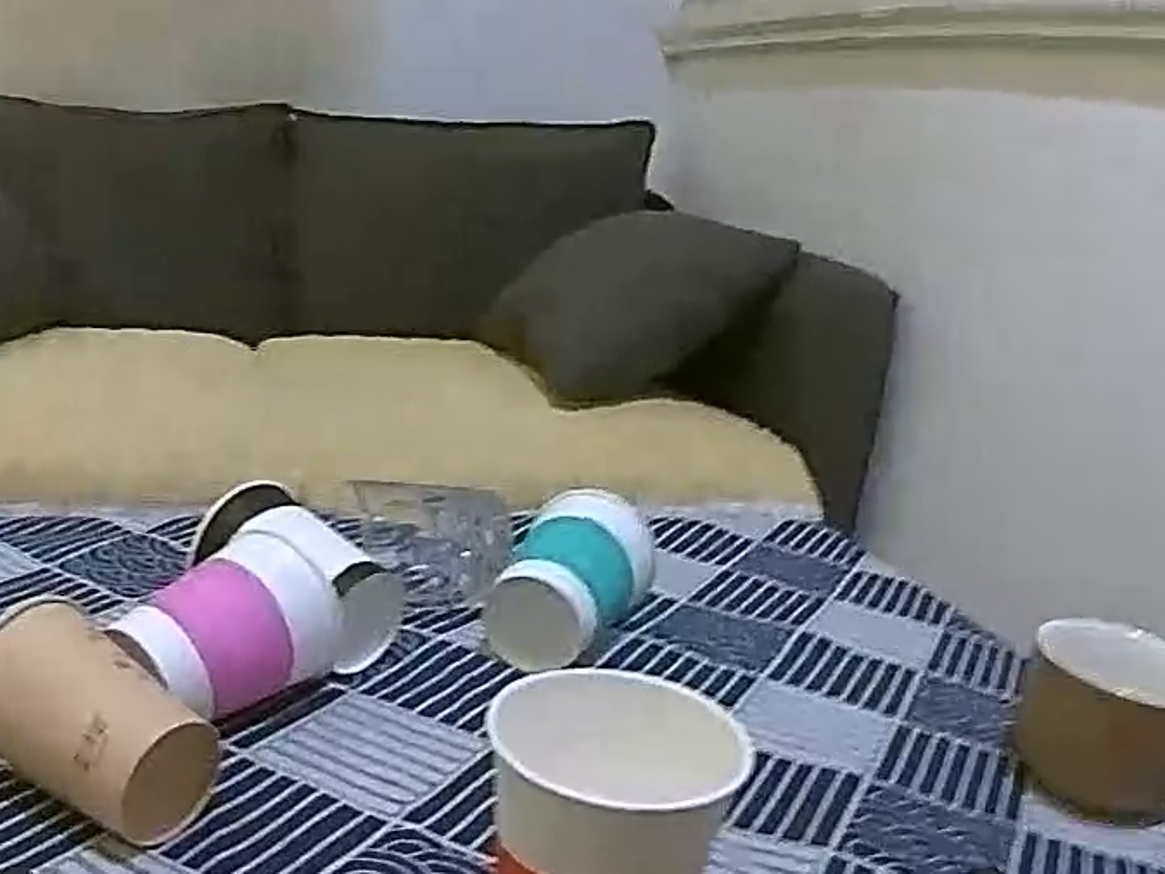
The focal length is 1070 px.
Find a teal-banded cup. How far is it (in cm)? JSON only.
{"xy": [583, 563], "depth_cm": 53.1}
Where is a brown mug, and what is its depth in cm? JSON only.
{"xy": [1120, 712], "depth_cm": 41.8}
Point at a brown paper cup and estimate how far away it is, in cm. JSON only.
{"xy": [64, 705], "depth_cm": 35.2}
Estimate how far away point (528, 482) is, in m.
1.041
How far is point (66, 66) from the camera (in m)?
1.366
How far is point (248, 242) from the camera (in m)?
1.388
